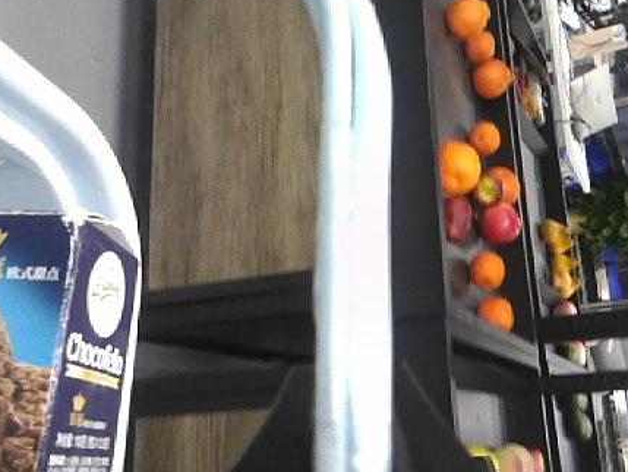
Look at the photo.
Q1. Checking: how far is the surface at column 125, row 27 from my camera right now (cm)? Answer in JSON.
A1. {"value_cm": 146.6}

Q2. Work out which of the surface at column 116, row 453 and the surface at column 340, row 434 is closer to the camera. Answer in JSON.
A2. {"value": "surface at column 340, row 434"}

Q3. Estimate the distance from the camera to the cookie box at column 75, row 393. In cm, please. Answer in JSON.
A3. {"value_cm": 18.5}

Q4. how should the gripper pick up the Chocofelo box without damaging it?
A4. Grip the sides gently, don't crush it

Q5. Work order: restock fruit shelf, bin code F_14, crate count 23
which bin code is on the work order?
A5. Bin code F_14

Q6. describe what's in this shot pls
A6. A dark blue Chocofelo box sits by pale blue curved rails at the left, with oranges and red fruit on dark shelving at the right and a wood-grain panel behind.

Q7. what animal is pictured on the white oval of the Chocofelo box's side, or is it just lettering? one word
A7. Lettering

